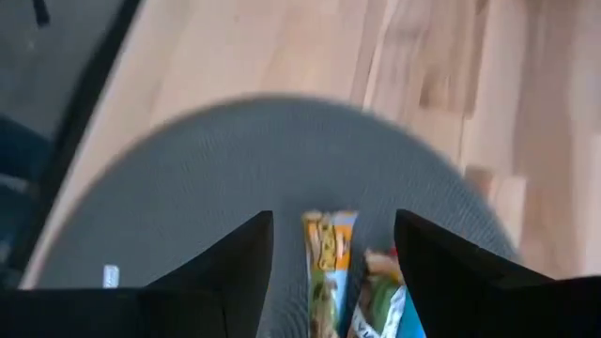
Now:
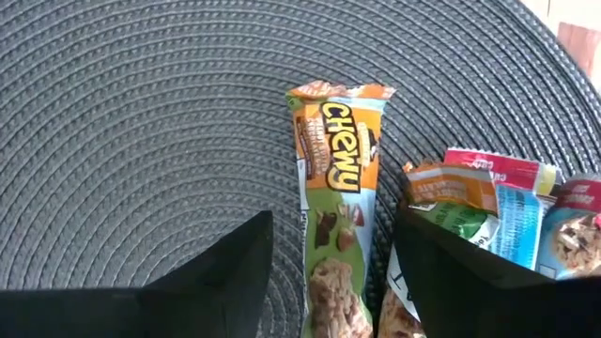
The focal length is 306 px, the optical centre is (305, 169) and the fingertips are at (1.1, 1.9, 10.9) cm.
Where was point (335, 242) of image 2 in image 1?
[321, 298]
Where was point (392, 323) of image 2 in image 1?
out of view
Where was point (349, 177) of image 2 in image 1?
[330, 264]
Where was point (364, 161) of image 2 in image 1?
[339, 255]
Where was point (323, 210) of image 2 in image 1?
[317, 280]
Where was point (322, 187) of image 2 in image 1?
[316, 268]
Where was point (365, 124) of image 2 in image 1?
[341, 233]
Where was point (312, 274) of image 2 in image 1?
[311, 317]
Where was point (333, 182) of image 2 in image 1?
[321, 266]
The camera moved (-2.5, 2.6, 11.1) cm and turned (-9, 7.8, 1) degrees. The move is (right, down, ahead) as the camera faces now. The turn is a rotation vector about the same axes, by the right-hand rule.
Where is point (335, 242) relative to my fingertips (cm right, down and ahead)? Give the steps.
Same point in image 1: (321, 298)
Lens distortion: small
Corrected for the turn = (321, 298) rotated by (9, -7.8, -1) degrees = (281, 245)
Parallax in x = 281 - 335 = -54 px
Pixels from centre = 281 - 305 = -24 px
Depth = (focal length × move right - pixels from centre × move ahead) / parallax = (306 × (-2.5) - (-24) × 11.1) / (-54) = (-765 - (-266.4)) / (-54) = -498.6 / (-54) = 9.2 cm
Right of the camera = (x - centre x) × depth / focal length = (335 - 305) × 9.2 / 306 = 0.9 cm
Down from the camera = (y - centre y) × depth / focal length = (242 - 169) × 9.2 / 306 = 2.2 cm
From the fingertips = (right, down, depth) - fingertips = (0.9, 2.2, 9.2) - (1.1, 1.9, 10.9) = (-0.2, 0.3, -1.7) cm
Between the fingers? yes
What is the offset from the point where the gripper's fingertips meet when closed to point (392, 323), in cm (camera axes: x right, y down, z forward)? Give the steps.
Same point in image 1: out of view, so can't triangulate
Depth by eye ≈ 10.3 cm
Right of the camera = (x - centre x) × depth / focal length = (392 - 305) × 10.3 / 306 = 2.9 cm
Down from the camera = (y - centre y) × depth / focal length = (323 - 169) × 10.3 / 306 = 5.2 cm
From the fingertips = (right, down, depth) - fingertips = (2.9, 5.2, 10.3) - (1.1, 1.9, 10.9) = (1.8, 3.3, -0.6) cm
Between the fingers? no
